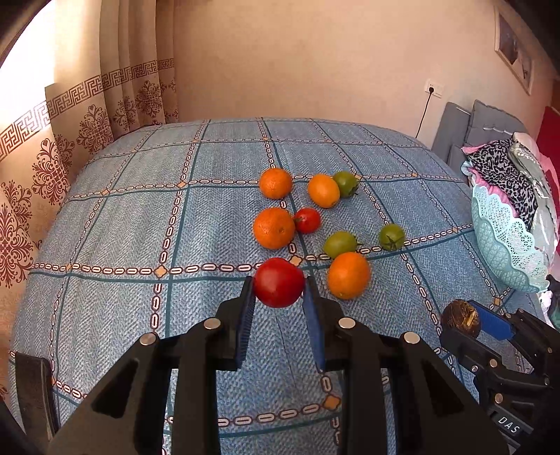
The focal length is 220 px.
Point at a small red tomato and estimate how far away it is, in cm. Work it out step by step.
Pixel: (307, 219)
Edges: (304, 208), (311, 233)
Size in the image = √((311 − 304)² + (233 − 208)²) = 26 px
Physical size ≈ 2.6 cm
Depth = focal length × physical size / size in the image = 220 × 2.6 / 26 = 22.0 cm
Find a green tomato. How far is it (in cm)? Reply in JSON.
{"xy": [392, 237], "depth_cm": 20.0}
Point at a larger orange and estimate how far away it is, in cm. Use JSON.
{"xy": [274, 228], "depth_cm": 18.7}
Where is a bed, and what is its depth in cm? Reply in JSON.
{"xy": [140, 228], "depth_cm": 20.0}
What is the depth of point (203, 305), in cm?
15.7
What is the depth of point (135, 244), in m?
0.186
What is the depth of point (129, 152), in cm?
31.5
